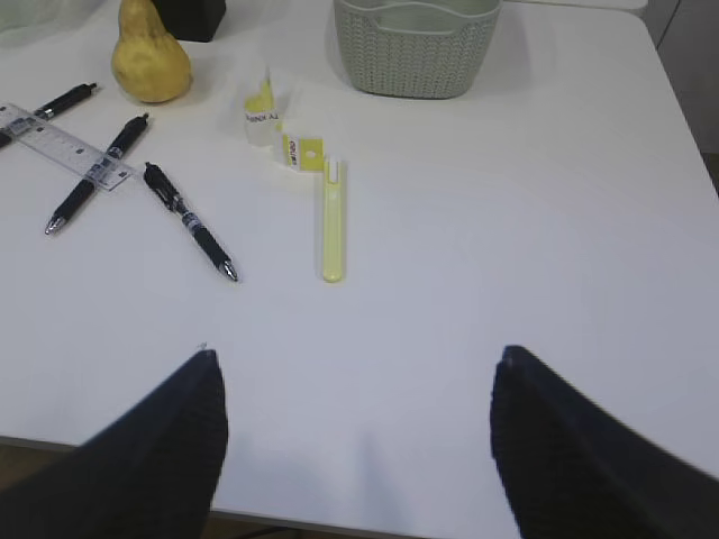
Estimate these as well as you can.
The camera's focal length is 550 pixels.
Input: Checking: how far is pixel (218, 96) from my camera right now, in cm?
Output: 53.6cm.
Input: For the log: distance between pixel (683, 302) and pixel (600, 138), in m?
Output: 0.179m.
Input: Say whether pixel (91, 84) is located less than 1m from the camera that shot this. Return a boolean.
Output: True
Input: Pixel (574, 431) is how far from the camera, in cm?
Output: 8.3cm.
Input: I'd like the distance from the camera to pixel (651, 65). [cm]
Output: 58.6cm.
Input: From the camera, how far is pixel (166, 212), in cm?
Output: 43.9cm.
